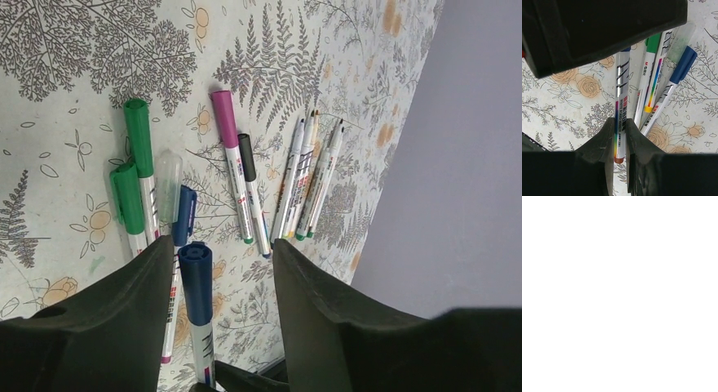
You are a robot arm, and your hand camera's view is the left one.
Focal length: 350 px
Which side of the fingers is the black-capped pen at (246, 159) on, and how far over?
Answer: 1.5 cm right
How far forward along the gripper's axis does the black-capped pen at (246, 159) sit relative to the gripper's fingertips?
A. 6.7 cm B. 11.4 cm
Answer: B
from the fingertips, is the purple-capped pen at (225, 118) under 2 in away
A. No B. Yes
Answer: A
